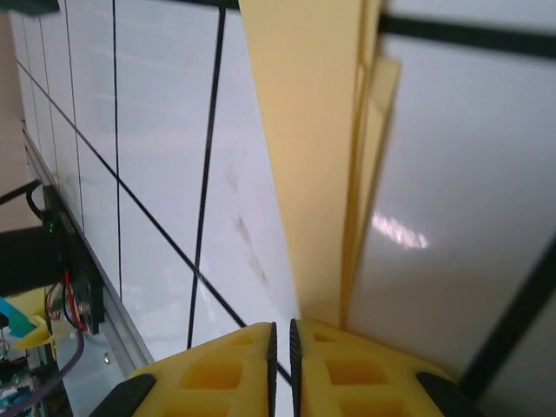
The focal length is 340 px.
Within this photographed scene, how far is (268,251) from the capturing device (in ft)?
0.344

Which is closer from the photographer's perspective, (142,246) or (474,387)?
(474,387)

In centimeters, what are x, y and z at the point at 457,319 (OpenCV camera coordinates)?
(3.4, 2.0, 6.4)

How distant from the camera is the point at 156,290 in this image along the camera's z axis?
0.614 ft

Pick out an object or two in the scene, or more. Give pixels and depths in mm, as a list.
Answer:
- paper [304, 130]: 80 mm

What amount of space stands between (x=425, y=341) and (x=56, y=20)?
1.067ft

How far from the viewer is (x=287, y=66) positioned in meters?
0.080

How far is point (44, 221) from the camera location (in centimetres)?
38.4

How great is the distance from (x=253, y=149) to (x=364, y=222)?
0.140 feet

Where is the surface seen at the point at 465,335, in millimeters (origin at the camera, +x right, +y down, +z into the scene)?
(35, 23, 64)

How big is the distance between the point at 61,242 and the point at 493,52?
0.377 meters

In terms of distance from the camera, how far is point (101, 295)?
0.965 feet

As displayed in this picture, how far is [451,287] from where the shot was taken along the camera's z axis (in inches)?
2.52

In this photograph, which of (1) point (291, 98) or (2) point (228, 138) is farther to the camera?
(2) point (228, 138)

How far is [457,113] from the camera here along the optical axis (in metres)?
0.058

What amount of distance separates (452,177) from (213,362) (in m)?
0.059

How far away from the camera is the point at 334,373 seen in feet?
0.232

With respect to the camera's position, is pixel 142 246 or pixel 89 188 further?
pixel 89 188
